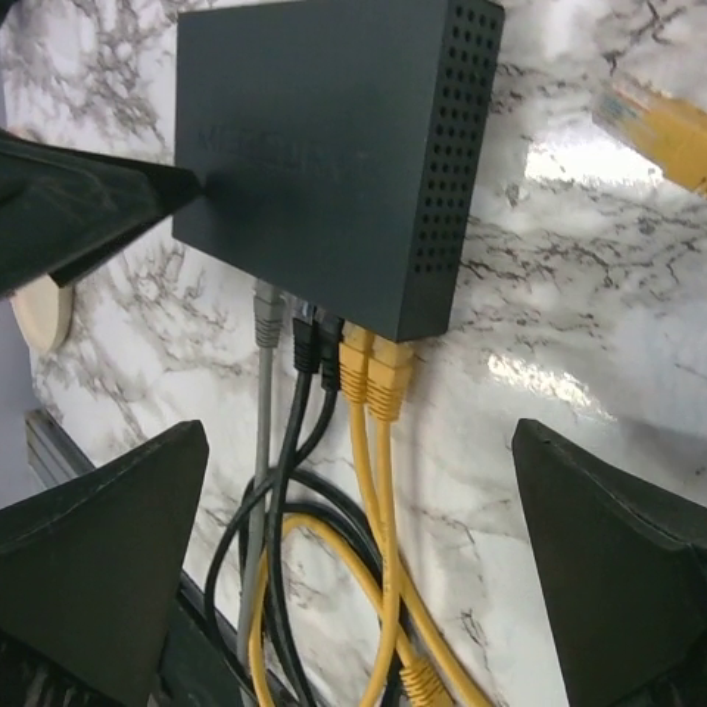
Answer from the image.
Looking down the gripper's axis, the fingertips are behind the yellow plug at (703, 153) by 2.5 cm.
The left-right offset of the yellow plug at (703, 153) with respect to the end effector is 7.2 cm to the right.
